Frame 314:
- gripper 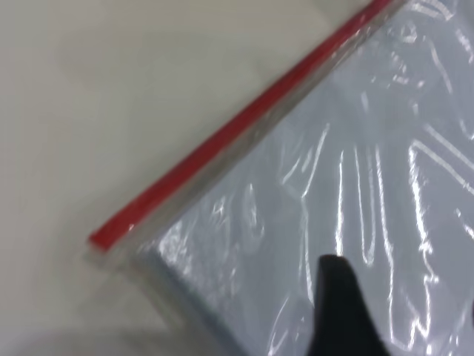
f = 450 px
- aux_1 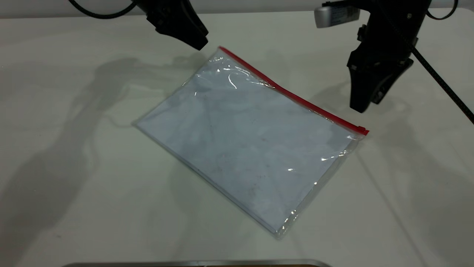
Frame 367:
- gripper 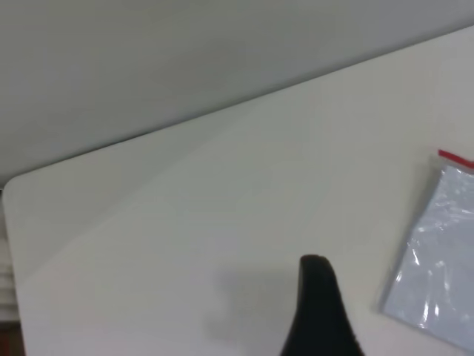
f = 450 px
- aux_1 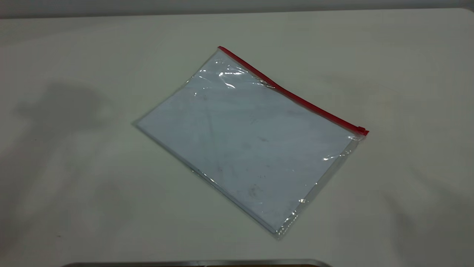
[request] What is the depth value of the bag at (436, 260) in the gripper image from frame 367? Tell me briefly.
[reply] About 0.596 meters.
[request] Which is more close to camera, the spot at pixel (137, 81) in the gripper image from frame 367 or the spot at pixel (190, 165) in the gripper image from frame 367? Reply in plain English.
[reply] Closer: the spot at pixel (137, 81) in the gripper image from frame 367
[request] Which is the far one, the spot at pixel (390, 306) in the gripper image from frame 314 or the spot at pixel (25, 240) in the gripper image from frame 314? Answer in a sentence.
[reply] The spot at pixel (390, 306) in the gripper image from frame 314 is more distant.
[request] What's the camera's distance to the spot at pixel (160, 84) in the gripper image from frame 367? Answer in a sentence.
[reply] I'd estimate 0.577 meters.
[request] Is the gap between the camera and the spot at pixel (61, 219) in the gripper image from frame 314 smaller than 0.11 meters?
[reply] no
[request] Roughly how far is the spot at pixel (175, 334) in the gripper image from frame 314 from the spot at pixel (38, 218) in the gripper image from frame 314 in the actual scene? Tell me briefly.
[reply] Looks like 0.082 meters.
